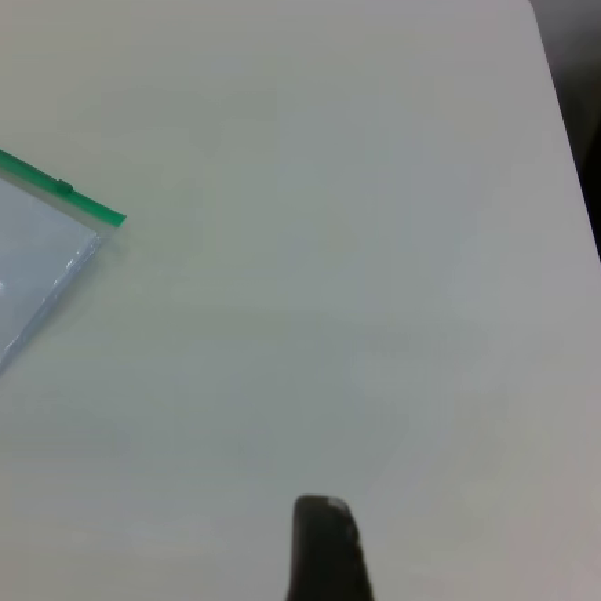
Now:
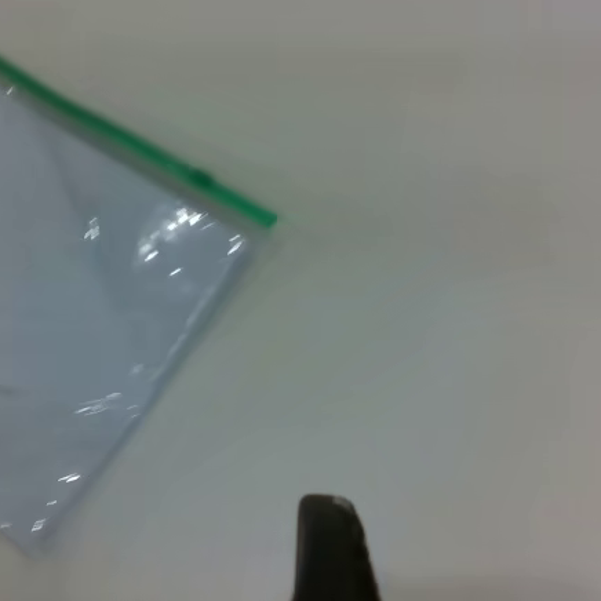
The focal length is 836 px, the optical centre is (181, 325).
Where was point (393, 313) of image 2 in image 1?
[218, 295]
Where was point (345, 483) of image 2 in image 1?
[173, 425]
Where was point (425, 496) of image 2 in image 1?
[240, 434]
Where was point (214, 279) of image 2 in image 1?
[67, 266]
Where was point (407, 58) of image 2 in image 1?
[232, 117]
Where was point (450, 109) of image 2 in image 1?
[265, 153]
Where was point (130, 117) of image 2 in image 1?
[1, 144]
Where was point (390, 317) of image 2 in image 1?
[215, 298]
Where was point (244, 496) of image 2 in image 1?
[84, 437]
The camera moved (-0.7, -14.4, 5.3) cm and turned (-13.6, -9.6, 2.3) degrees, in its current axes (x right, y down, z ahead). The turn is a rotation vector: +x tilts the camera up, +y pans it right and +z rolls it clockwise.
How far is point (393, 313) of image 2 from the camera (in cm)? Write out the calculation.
Same point in image 1: (218, 295)
Lens distortion: small
Corrected for the turn = (218, 295) rotated by (13.6, 9.6, -2.3) degrees = (360, 83)
Parallax in y = 83 - 313 = -230 px
Pixels from centre = 83 - 325 = -242 px
Depth = (focal length * move down - pixels from centre * move ahead) / parallax = (836 * (-14.4) - (-242) * 5.3) / (-230) = (-12038.4 - (-1282.6)) / (-230) = -10755.8 / (-230) = 46.8 cm
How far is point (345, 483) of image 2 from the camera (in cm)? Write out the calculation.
Same point in image 1: (173, 425)
Lens distortion: small
Corrected for the turn = (173, 425) rotated by (13.6, 9.6, -2.3) degrees = (315, 223)
Parallax in y = 223 - 483 = -260 px
Pixels from centre = 223 - 325 = -102 px
Depth = (focal length * move down - pixels from centre * move ahead) / parallax = (836 * (-14.4) - (-102) * 5.3) / (-260) = (-12038.4 - (-540.6)) / (-260) = -11497.8 / (-260) = 44.2 cm
